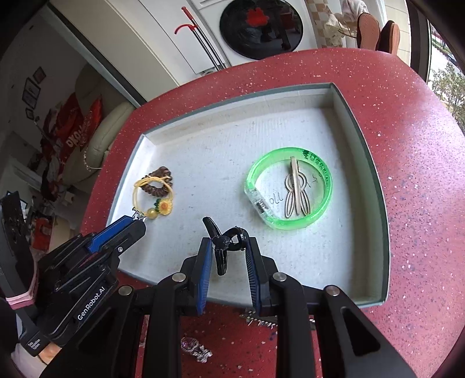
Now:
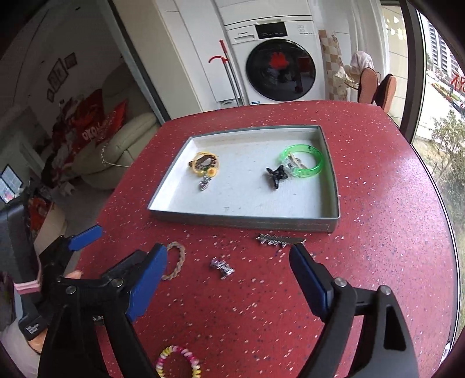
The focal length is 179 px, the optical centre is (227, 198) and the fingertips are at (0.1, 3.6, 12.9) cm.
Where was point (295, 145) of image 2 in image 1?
[297, 123]
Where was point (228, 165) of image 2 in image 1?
[193, 171]
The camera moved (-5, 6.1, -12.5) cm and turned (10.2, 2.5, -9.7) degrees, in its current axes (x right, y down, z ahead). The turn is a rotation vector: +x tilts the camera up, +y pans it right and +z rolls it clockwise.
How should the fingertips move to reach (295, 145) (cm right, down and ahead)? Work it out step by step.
Match in image 1: (297, 123)
Lens distortion: large, but it mostly cancels out here
Without the rotation = (297, 123) rotated by (-10.2, -2.5, 9.7) degrees = (293, 170)
Disparity in y = 170 - 145 = 25 px
Pixels from centre = 170 - 198 = -28 px
Depth = (focal length * move down - pixels from centre * move ahead) / disparity = (179 * 6.1 - (-28) * (-12.5)) / 25 = (1091.9 - 350) / 25 = 741.9 / 25 = 29.7 cm
Right of the camera ~ 12.3 cm
Down from the camera ~ -9.5 cm
Offset = (right, down, depth) - fingertips = (12.3, -9.5, 29.7) - (0.1, 3.6, 12.9) = (12.2, -13.1, 16.8) cm
Between the fingers? no
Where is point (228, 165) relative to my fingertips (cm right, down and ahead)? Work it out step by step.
Match in image 1: (193, 171)
Lens distortion: small
Without the rotation = (193, 171) rotated by (-10.2, -2.5, 9.7) degrees = (188, 197)
Disparity in x = 188 - 228 = -40 px
Pixels from centre = 188 - 227 = -39 px
Depth = (focal length * move right - pixels from centre * move ahead) / disparity = (179 * (-5) - (-39) * (-12.5)) / (-40) = (-895 - 487.5) / (-40) = -1382.5 / (-40) = 34.6 cm
Right of the camera = (x - centre x) * depth / focal length = (228 - 227) * 34.6 / 179 = 0.2 cm
Down from the camera = (y - centre y) * depth / focal length = (165 - 198) * 34.6 / 179 = -6.4 cm
Offset = (right, down, depth) - fingertips = (0.2, -6.4, 34.6) - (0.1, 3.6, 12.9) = (0.1, -10.0, 21.7) cm
Between the fingers? no
